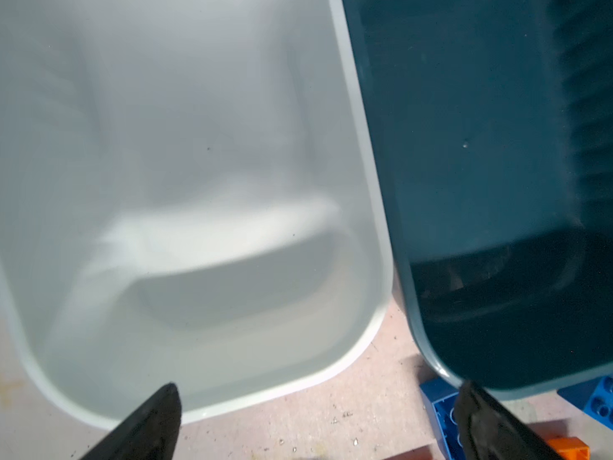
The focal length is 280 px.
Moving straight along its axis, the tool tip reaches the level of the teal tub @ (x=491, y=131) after 135 millimetres.
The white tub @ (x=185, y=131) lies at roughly 178 millimetres from the camera.
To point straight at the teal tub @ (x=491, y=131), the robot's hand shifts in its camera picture up.
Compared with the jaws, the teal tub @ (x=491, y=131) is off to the right.
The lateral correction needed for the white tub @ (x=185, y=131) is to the left.
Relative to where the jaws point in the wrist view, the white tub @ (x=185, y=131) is 60 millimetres up.
